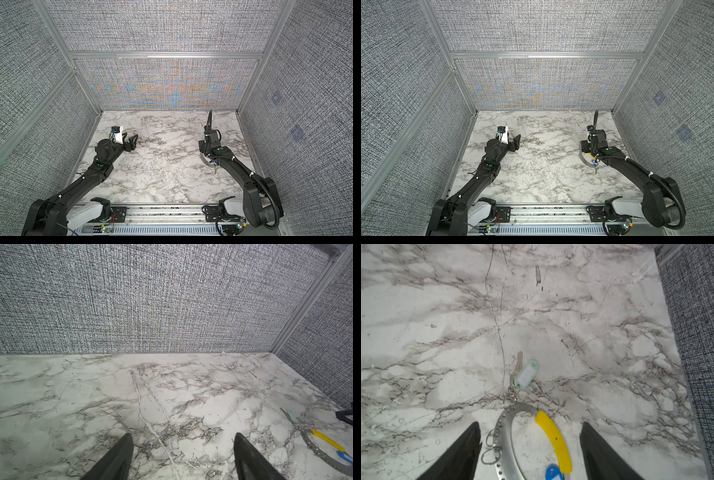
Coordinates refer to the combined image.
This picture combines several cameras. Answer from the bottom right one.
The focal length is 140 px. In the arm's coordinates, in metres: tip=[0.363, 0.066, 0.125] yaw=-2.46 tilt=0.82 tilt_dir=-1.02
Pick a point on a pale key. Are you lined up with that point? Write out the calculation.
Pale key: pixel (519, 364)
Going straight down, the gripper lands at: (519, 417)
Error right in the picture ≈ -0.003 m
Error up in the picture ≈ 0.071 m
Picture right, in the arm's axes = (cos(yaw), sin(yaw)) = (cos(-2.46), sin(-2.46)) = (-0.777, -0.630)
Picture up, in the arm's axes = (-sin(yaw), cos(yaw)) = (0.630, -0.777)
Move = error right * picture right + error up * picture up = -0.003 * (-0.777, -0.630) + 0.071 * (0.630, -0.777) = (0.047, -0.053) m
Goal = tip + move = (0.363, 0.066) + (0.047, -0.053) = (0.410, 0.013) m
Length of the move = sqrt(0.047^2 + (-0.053)^2) = 0.071 m
Lined up (within 0.02 m)? 0.071 >= 0.02, so no
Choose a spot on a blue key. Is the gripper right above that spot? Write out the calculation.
Blue key: pixel (553, 473)
Going straight down, the gripper lands at: (519, 417)
Error right in the picture ≈ 0.046 m
Error up in the picture ≈ -0.066 m
Picture right, in the arm's axes = (cos(yaw), sin(yaw)) = (cos(-2.46), sin(-2.46)) = (-0.777, -0.630)
Picture up, in the arm's axes = (-sin(yaw), cos(yaw)) = (0.630, -0.777)
Move = error right * picture right + error up * picture up = 0.046 * (-0.777, -0.630) + (-0.066) * (0.630, -0.777) = (-0.077, 0.022) m
Goal = tip + move = (0.363, 0.066) + (-0.077, 0.022) = (0.286, 0.088) m
Length of the move = sqrt((-0.077)^2 + 0.022^2) = 0.080 m
Lined up (within 0.02 m)? 0.080 >= 0.02, so no
